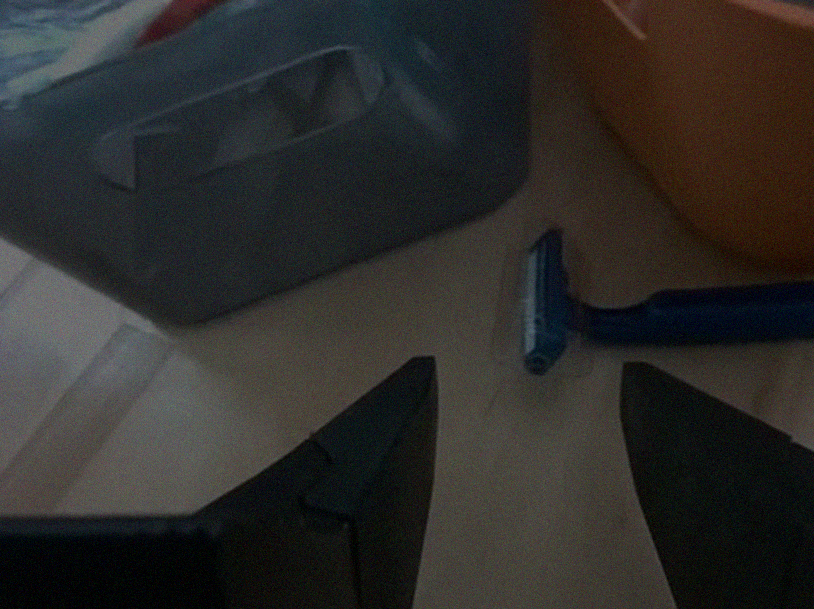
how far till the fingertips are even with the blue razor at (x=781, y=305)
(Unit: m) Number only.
0.033
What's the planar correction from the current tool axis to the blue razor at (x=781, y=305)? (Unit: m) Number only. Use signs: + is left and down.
(-0.058, -0.001)
